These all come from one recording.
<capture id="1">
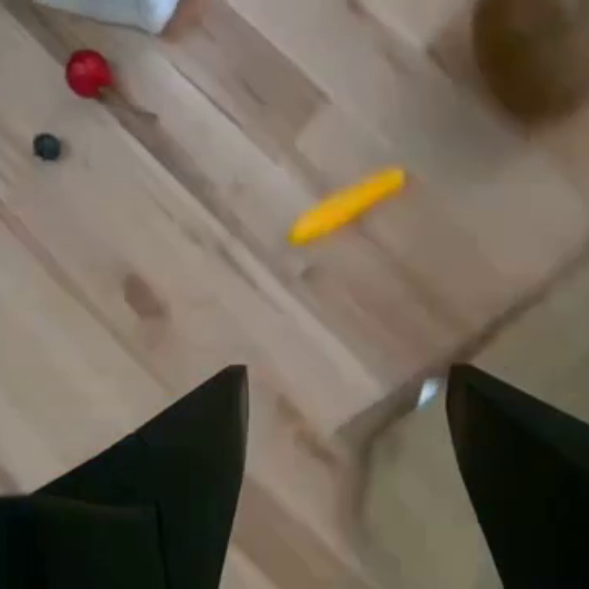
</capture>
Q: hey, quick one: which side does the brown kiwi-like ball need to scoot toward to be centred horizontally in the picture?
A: left
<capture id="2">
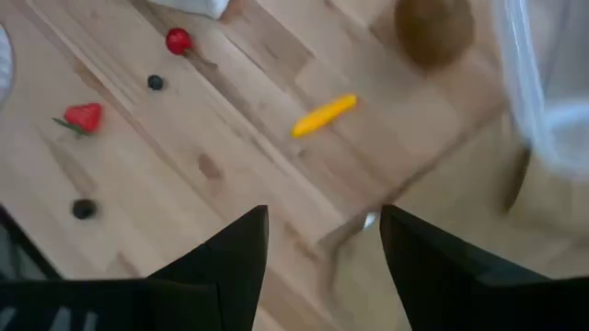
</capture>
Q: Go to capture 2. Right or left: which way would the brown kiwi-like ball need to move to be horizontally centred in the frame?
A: left
